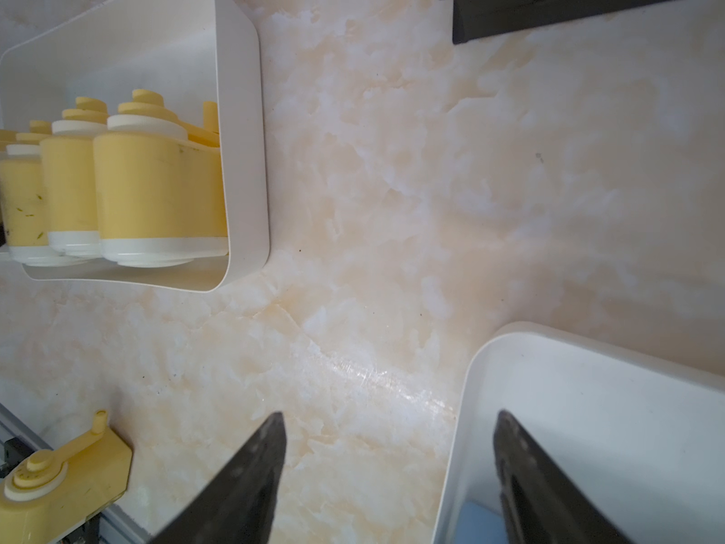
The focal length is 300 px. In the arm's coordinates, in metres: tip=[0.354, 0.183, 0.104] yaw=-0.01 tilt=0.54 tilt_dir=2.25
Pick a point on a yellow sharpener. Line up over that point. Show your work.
Yellow sharpener: at (65, 482)
Spot straight below the gripper: (447, 344)
Gap right in the image ≈ -0.318 m
Gap up in the image ≈ -0.137 m
Image right, in the arm's axes = (cos(yaw), sin(yaw)) = (cos(-0.01), sin(-0.01)) = (1.000, -0.010)
Image up, in the arm's axes = (-sin(yaw), cos(yaw)) = (0.010, 1.000)
Move = gap right × image right + gap up × image up = -0.318 × (1.000, -0.010) + (-0.137) × (0.010, 1.000) = (-0.319, -0.134) m
Goal = tip + move = (0.354, 0.183) + (-0.319, -0.134) = (0.035, 0.049) m
Length of the move = √((-0.319)² + (-0.134)²) = 0.346 m
Already lined up (within 0.02 m)? 0.346 ≥ 0.02, so no
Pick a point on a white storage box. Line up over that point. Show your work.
White storage box: at (177, 48)
Spot straight below the gripper: (447, 344)
Gap right in the image ≈ -0.220 m
Gap up in the image ≈ 0.202 m
Image right, in the arm's axes = (cos(yaw), sin(yaw)) = (cos(-0.01), sin(-0.01)) = (1.000, -0.010)
Image up, in the arm's axes = (-sin(yaw), cos(yaw)) = (0.010, 1.000)
Move = gap right × image right + gap up × image up = -0.220 × (1.000, -0.010) + 0.202 × (0.010, 1.000) = (-0.218, 0.204) m
Goal = tip + move = (0.354, 0.183) + (-0.218, 0.204) = (0.136, 0.387) m
Length of the move = √((-0.218)² + 0.204²) = 0.299 m
Already lined up (within 0.02 m)? 0.299 ≥ 0.02, so no
